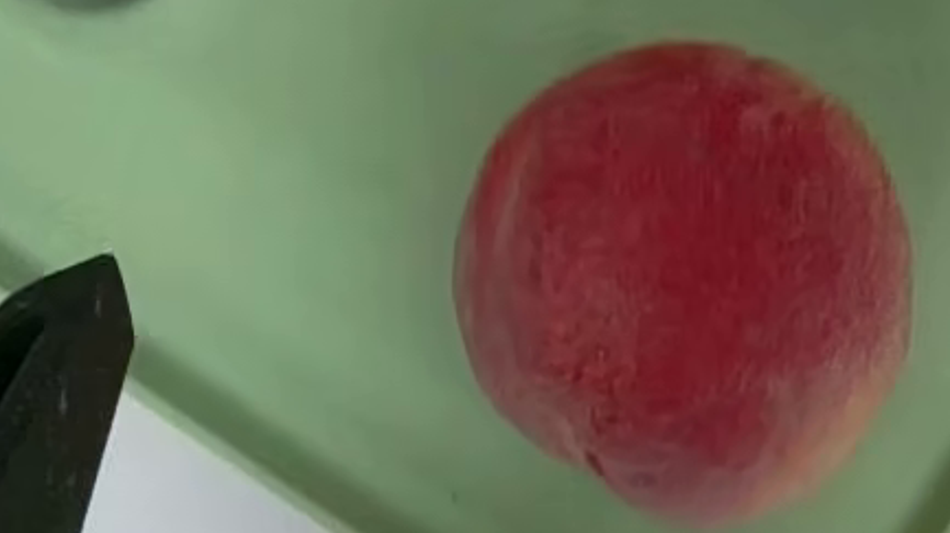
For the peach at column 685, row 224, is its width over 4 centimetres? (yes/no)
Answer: yes
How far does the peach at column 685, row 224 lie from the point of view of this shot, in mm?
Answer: 191
